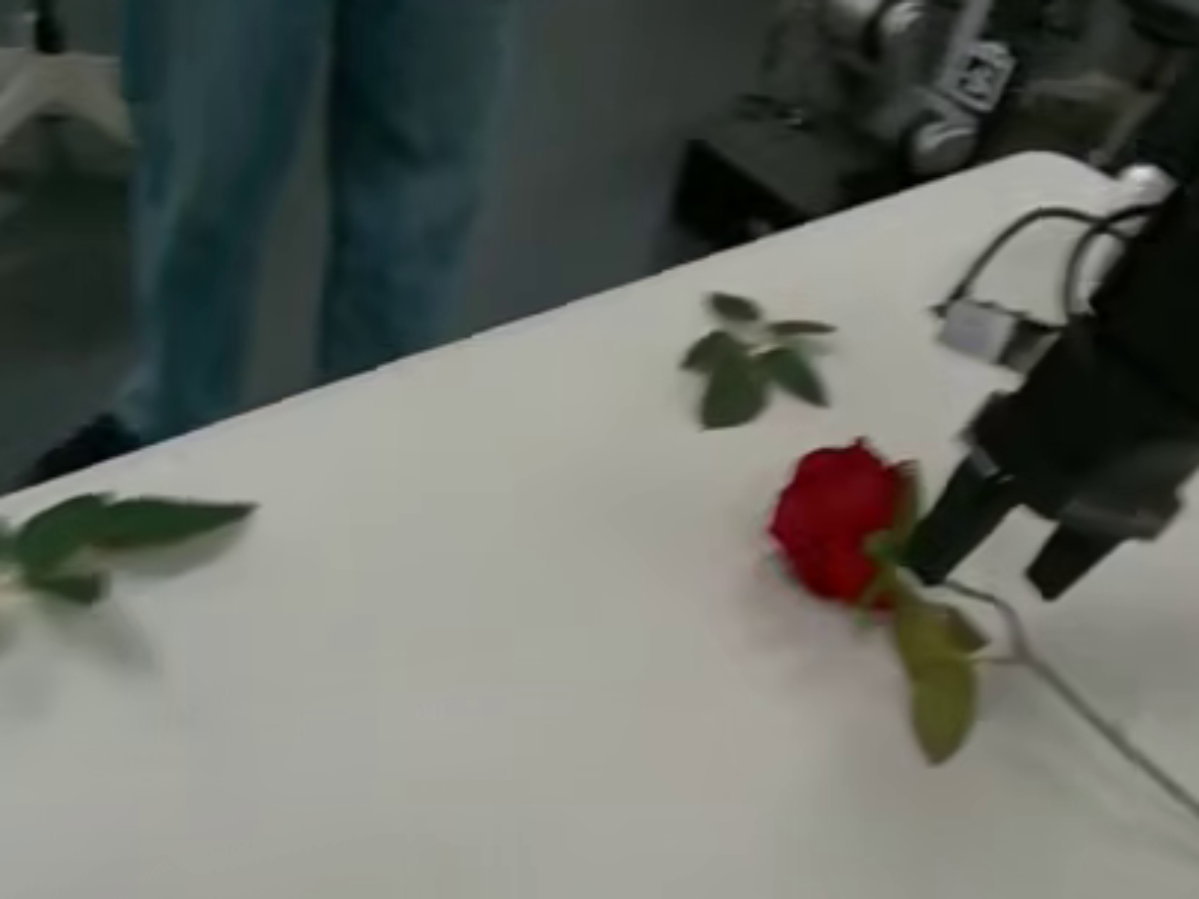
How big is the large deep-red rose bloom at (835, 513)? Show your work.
Actual span ≈ 7.7 cm
Edges: (810, 590), (859, 443)
Span in the image = √((859 - 810)² + (590 - 443)²) = 155 px
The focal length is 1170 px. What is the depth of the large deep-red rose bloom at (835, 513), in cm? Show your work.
Distance = focal length × actual span / span in the image = 1170 × 7.7 / 155 = 58.1 cm
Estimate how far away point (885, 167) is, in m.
2.550
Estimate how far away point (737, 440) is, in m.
0.687
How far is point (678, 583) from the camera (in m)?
0.585
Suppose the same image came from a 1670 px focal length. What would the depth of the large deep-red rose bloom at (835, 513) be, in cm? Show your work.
Distance = focal length × actual span / span in the image = 1670 × 7.7 / 155 = 83.0 cm
